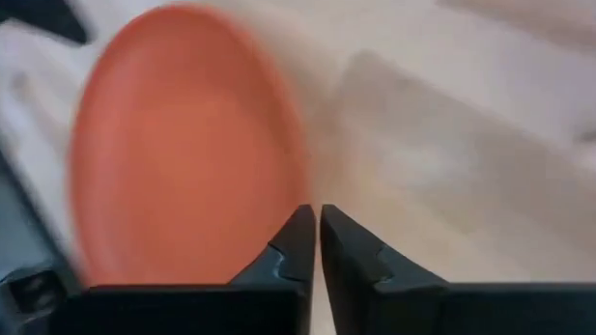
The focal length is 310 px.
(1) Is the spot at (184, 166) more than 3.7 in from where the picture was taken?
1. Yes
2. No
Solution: 1.
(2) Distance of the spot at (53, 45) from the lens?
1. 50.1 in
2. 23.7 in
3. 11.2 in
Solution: 3.
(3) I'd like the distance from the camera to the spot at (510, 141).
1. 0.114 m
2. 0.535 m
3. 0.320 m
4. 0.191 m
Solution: 1.
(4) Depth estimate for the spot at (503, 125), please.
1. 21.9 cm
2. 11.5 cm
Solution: 2.
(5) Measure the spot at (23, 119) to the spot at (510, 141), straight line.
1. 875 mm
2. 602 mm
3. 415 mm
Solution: 3.
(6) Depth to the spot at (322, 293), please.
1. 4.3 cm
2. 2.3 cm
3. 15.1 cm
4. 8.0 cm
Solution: 3.
